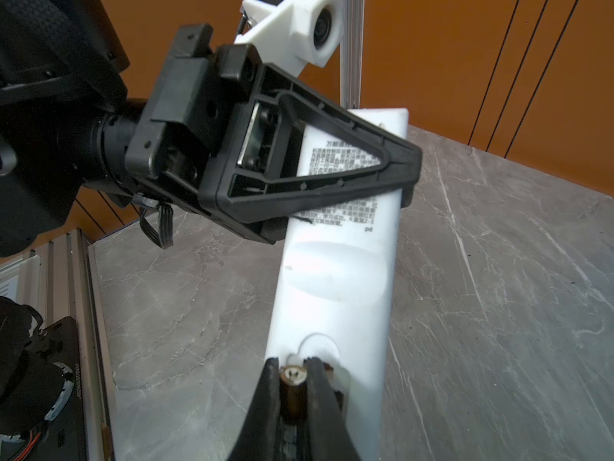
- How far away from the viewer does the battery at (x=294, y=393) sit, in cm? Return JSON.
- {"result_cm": 8.0}
